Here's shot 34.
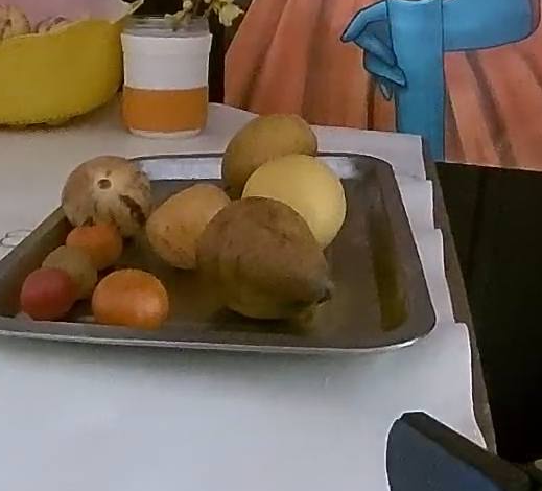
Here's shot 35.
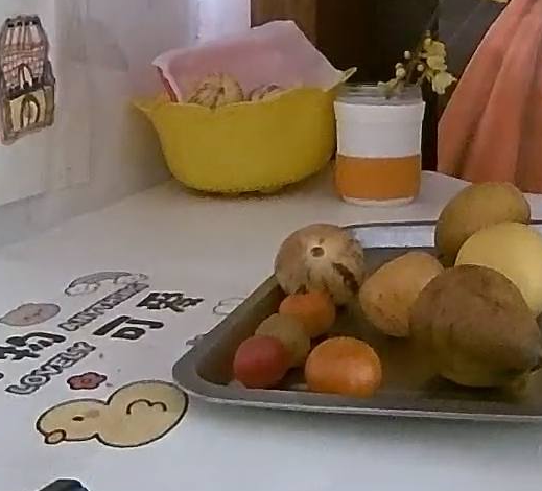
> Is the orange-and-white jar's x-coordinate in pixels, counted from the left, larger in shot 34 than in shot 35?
no
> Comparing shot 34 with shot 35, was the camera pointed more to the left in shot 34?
no
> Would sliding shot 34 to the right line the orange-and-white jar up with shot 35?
yes
